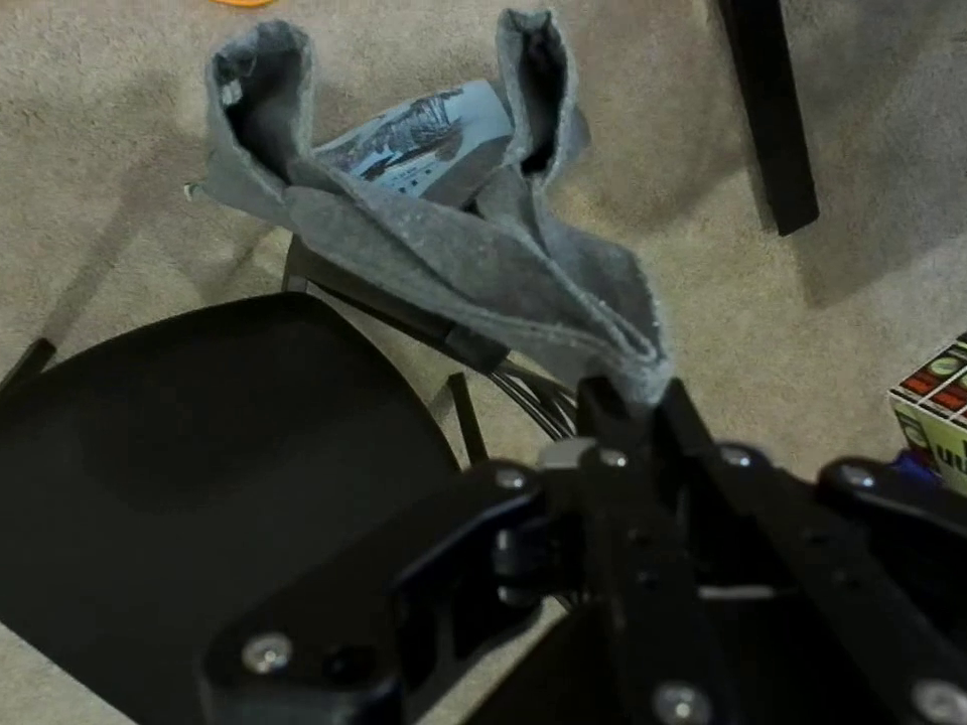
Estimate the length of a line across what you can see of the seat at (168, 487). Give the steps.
Physical span: about 42.3 cm
Endpoints: (17, 632), (343, 321)
Span in the image = sqrt((343 - 17)^2 + (632 - 321)^2) = 451 px
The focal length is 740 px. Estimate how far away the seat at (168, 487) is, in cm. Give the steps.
Distance = focal length * physical span / span in the image = 740 * 42.3 / 451 = 69.4 cm
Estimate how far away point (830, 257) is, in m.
1.379
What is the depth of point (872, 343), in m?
1.484
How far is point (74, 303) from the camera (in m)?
1.046
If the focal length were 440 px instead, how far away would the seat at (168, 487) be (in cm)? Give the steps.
Distance = focal length * physical span / span in the image = 440 * 42.3 / 451 = 41.3 cm
